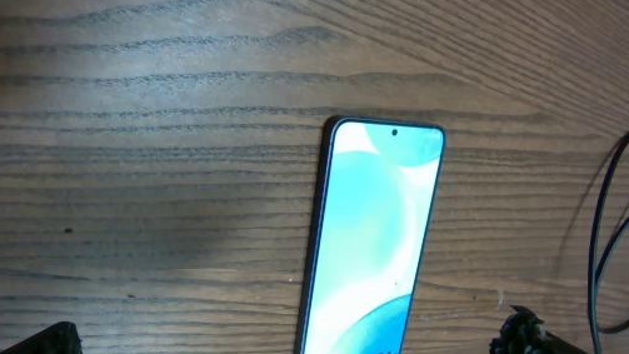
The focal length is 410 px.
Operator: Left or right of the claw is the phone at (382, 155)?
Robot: right
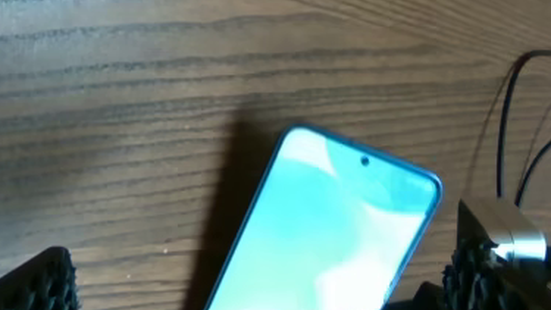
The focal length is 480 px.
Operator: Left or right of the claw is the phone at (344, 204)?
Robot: right
